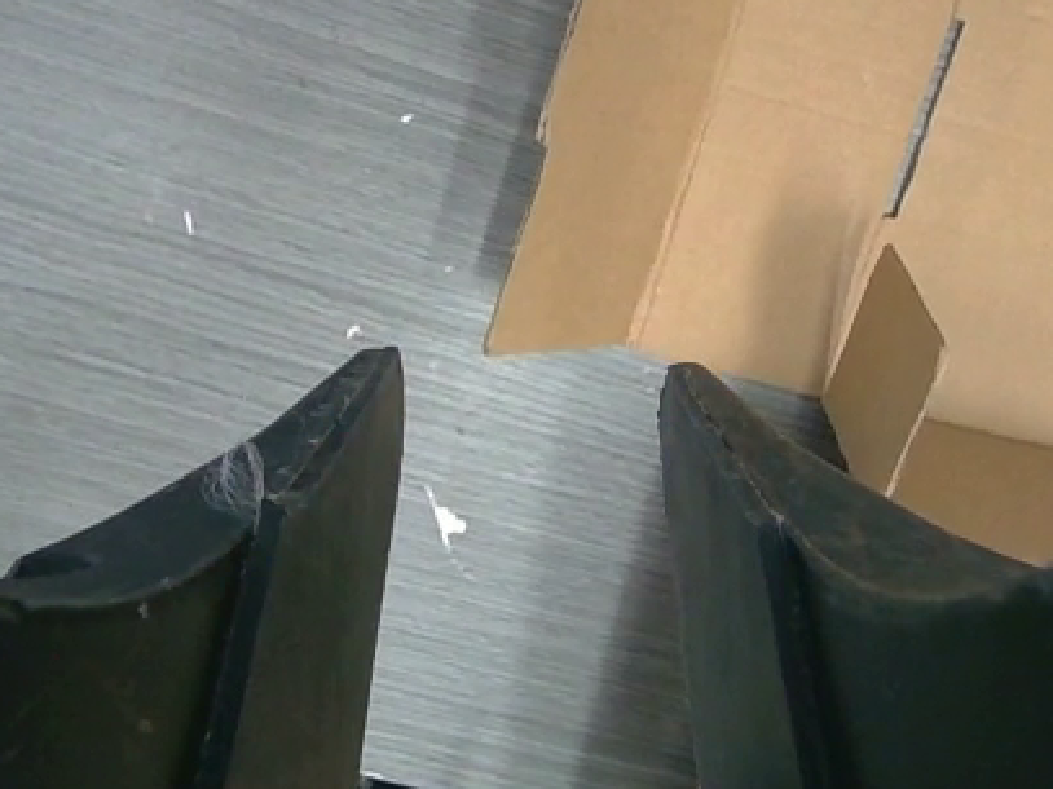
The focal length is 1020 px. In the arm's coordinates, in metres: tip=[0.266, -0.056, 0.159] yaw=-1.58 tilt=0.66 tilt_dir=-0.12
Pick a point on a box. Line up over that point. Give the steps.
Box: at (953, 128)
Going straight down, the gripper lands at: (485, 193)
Gap right in the picture ≈ 0.138 m
Gap up in the picture ≈ 0.019 m
Picture right, in the arm's axes = (cos(yaw), sin(yaw)) = (cos(-1.58), sin(-1.58)) = (-0.009, -1.000)
Picture up, in the arm's axes = (-sin(yaw), cos(yaw)) = (1.000, -0.009)
Move = gap right * picture right + gap up * picture up = 0.138 * (-0.009, -1.000) + 0.019 * (1.000, -0.009) = (0.018, -0.138) m
Target = tip + move = (0.266, -0.056) + (0.018, -0.138) = (0.284, -0.194) m
Distance to move = sqrt(0.018^2 + (-0.138)^2) = 0.139 m
Lined up before the move (within 0.02 m)? 0.139 >= 0.02, so no
